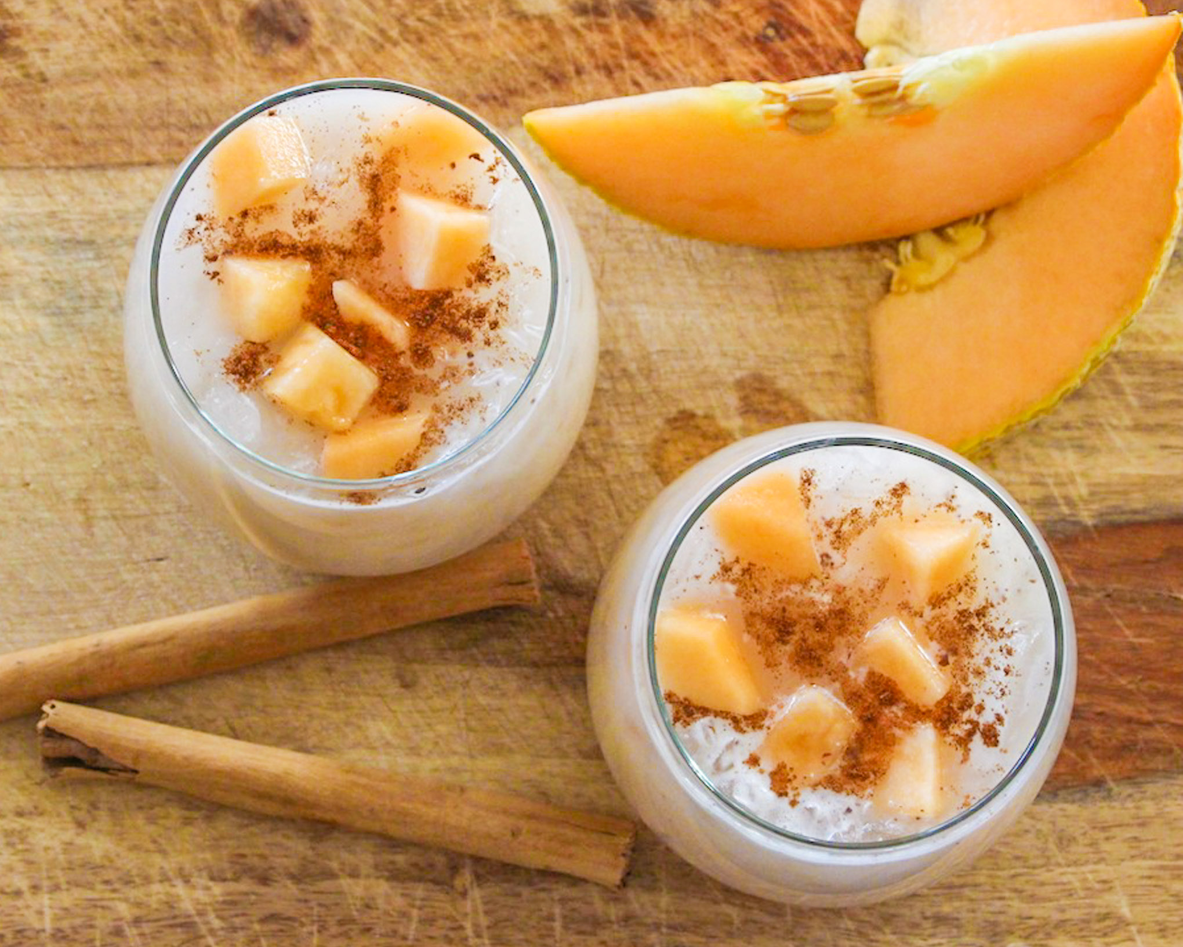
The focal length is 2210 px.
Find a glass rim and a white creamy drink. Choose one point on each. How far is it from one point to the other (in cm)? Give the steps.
Glass rim: at (1012, 520), depth: about 39.0 cm
White creamy drink: at (833, 665), depth: about 38.2 cm
Difference across the image: about 4.1 cm
Depth difference = 39.0 - 38.2 = 0.8 cm
Straight-line distance = sqrt(difference across the image^2 + depth difference^2) = sqrt(4.1^2 + 0.8^2) = 4.2 cm
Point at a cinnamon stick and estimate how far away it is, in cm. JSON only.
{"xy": [335, 791], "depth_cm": 44.2}
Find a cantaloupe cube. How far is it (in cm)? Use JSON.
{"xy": [768, 524], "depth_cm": 38.2}
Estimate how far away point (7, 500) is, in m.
0.456
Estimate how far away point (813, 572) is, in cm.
38.4
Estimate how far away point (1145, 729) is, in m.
0.457
